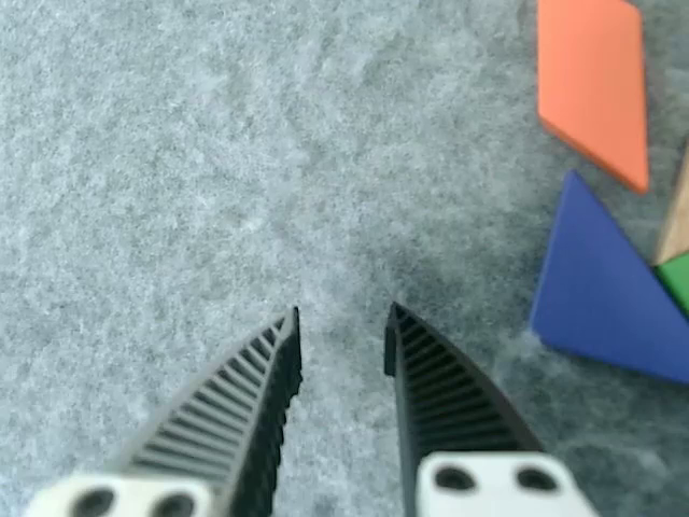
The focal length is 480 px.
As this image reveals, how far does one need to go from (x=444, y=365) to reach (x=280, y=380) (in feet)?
0.119

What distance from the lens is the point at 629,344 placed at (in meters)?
0.117

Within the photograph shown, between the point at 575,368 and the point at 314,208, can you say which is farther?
the point at 314,208

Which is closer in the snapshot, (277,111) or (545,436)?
(545,436)

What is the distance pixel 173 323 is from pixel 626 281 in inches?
5.67

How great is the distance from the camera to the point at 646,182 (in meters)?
0.123

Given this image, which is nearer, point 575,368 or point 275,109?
point 575,368

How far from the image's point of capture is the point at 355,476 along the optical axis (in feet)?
0.475

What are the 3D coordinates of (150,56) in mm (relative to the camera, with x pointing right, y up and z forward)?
(-78, 84, 197)

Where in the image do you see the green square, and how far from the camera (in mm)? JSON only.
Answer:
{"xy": [679, 279], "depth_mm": 116}

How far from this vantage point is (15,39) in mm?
232

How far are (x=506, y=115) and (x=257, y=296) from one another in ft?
0.318

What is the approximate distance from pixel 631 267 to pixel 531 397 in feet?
0.137

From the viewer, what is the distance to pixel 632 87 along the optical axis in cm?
12.8

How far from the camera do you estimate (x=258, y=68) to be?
177mm

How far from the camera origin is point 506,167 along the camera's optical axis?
0.140m

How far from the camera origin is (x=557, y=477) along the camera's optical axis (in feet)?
0.243

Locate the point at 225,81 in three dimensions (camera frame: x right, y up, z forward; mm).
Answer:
(-44, 68, 182)
